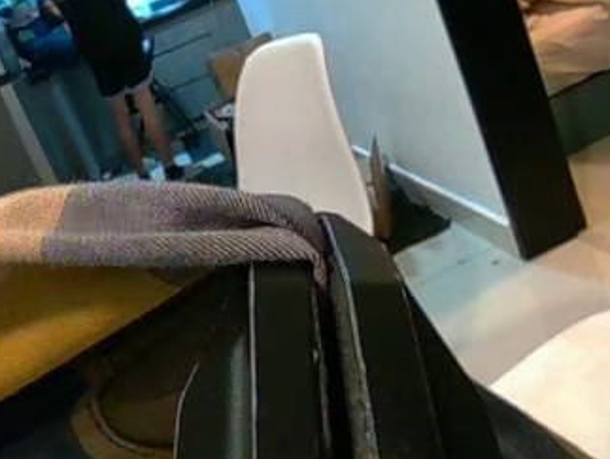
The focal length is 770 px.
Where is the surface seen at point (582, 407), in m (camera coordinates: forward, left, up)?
(0.814, -0.274, -0.173)

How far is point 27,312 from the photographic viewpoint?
9.6cm

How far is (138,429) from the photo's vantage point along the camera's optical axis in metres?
0.11

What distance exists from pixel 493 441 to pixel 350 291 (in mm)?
20

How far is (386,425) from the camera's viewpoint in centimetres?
7.1

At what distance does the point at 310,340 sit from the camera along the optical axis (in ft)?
0.26

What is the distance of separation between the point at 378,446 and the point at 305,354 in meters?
0.01

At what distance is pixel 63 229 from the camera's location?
0.09m

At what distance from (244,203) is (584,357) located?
0.84 m

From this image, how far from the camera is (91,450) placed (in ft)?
0.37

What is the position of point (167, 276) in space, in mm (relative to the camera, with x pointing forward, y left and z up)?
(93, 17, -5)

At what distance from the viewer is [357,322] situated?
3.19 inches

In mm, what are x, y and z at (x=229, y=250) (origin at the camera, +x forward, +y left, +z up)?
(90, 9, -2)

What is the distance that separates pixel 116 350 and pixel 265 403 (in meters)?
0.04

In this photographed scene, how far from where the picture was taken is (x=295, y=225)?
0.302ft

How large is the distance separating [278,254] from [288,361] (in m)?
0.02

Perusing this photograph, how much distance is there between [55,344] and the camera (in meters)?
0.10
